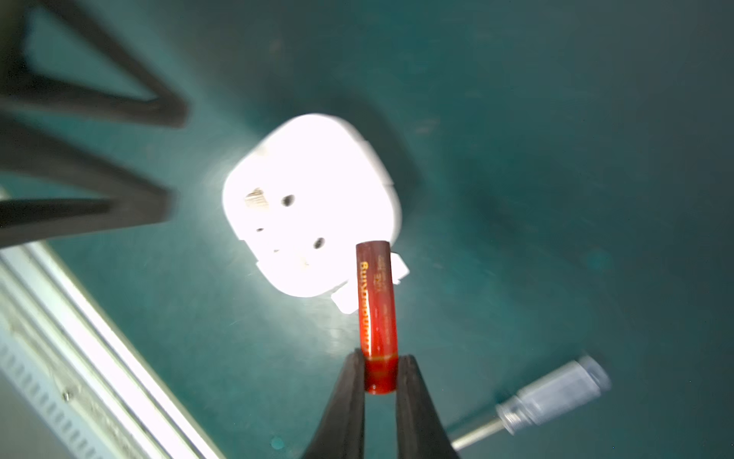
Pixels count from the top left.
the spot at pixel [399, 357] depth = 89 mm
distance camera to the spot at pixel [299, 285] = 198 mm
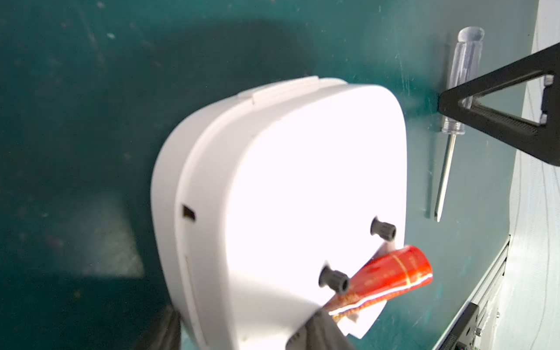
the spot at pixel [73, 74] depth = 65 mm
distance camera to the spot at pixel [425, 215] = 255 mm
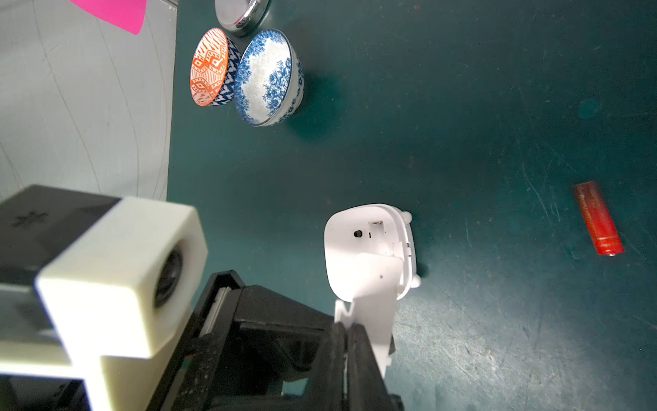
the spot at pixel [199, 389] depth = 85 mm
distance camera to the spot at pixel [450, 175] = 238 mm
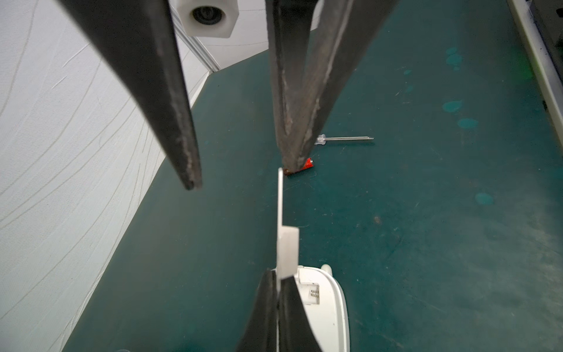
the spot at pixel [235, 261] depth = 291 mm
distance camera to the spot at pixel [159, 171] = 530 mm
